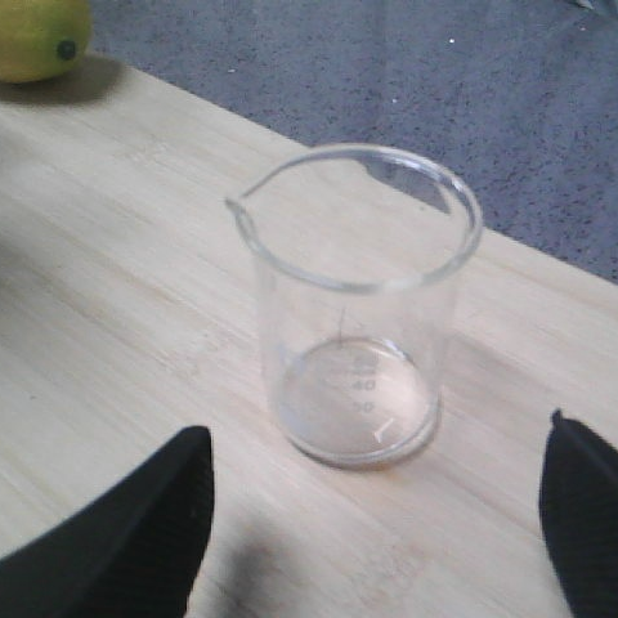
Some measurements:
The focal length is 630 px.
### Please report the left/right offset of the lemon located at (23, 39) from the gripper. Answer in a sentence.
Compared with the fingertips, the lemon located at (23, 39) sits off to the side by 14.1 centimeters left.

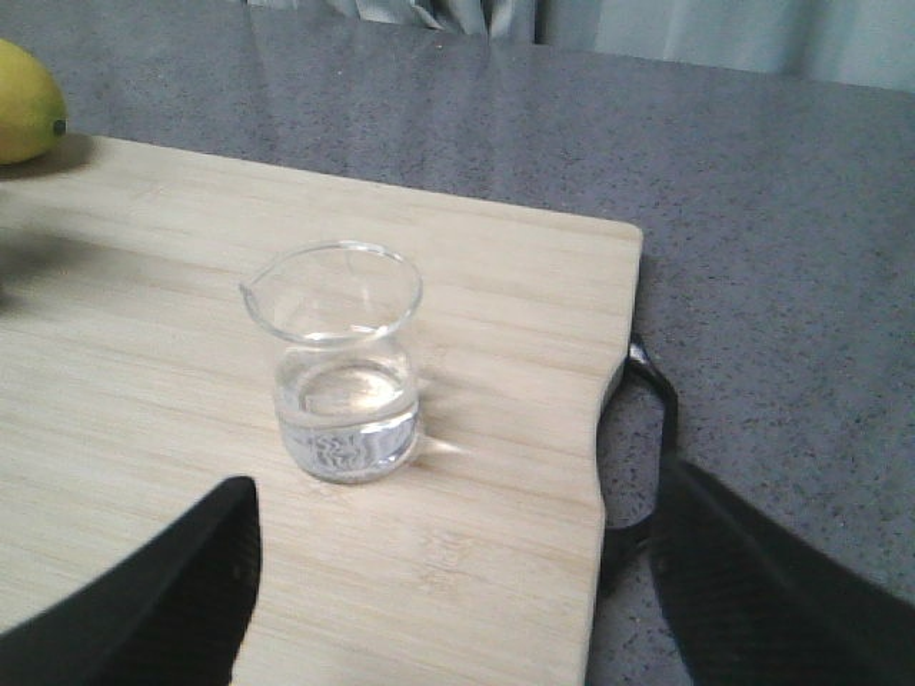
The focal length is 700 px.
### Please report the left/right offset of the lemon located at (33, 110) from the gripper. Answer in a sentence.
Compared with the fingertips, the lemon located at (33, 110) sits off to the side by 20.8 centimeters left.

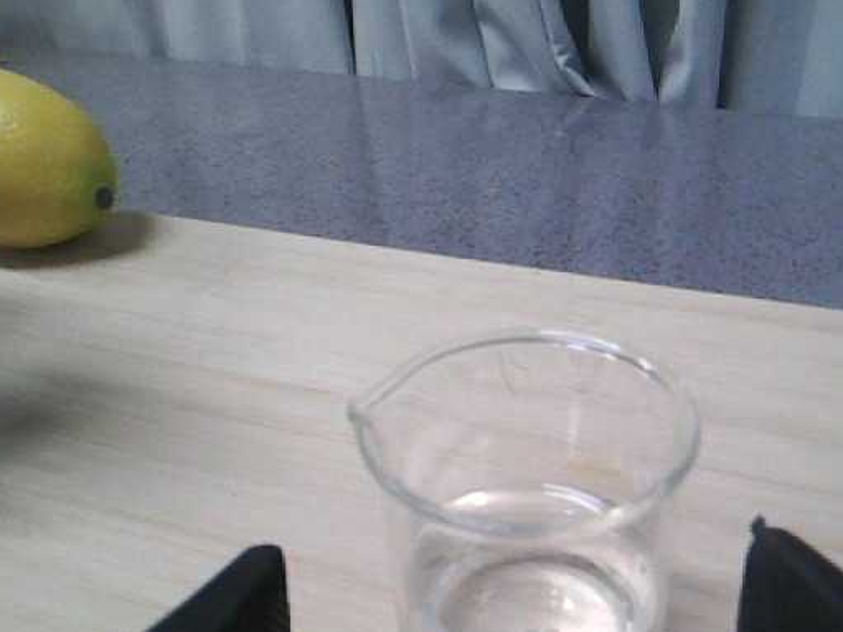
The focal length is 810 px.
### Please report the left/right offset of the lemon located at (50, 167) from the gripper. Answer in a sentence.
Compared with the fingertips, the lemon located at (50, 167) sits off to the side by 16.4 centimeters left.

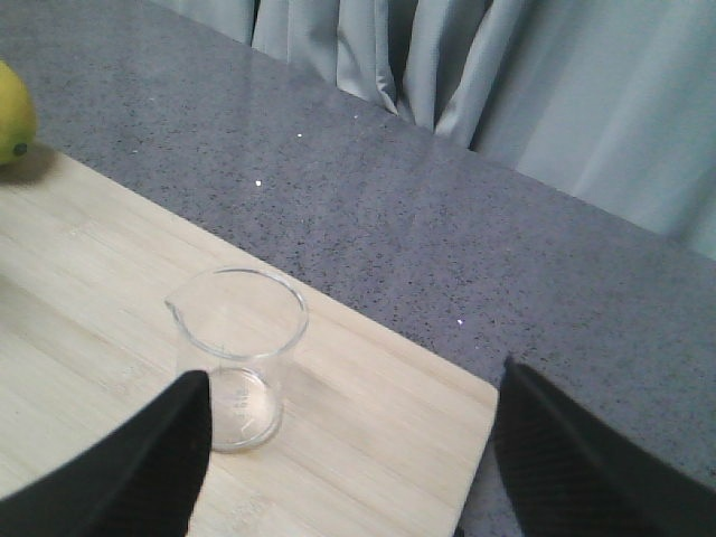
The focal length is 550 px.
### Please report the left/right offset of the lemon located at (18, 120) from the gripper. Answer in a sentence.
Compared with the fingertips, the lemon located at (18, 120) sits off to the side by 19.2 centimeters left.

